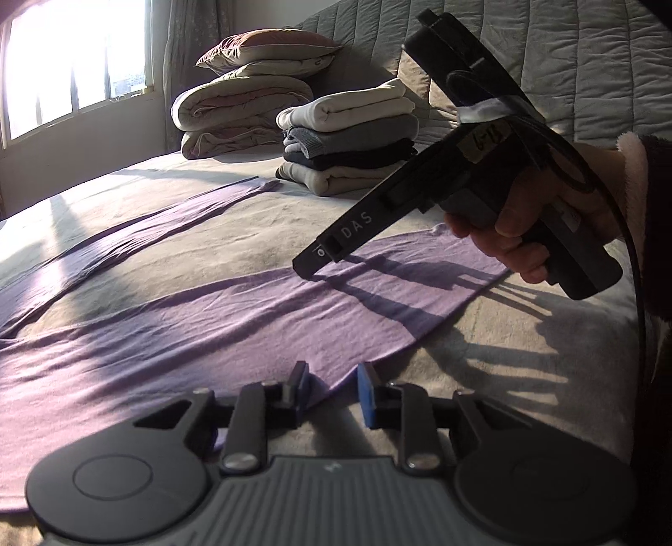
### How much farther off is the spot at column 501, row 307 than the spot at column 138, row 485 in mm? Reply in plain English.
About 154 millimeters further away.

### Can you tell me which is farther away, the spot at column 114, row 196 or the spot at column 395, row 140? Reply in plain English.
It would be the spot at column 114, row 196.

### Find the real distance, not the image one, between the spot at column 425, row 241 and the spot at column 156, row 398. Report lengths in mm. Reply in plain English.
That's roughly 255 millimeters.

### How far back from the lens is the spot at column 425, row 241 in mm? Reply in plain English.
Close to 286 millimeters.

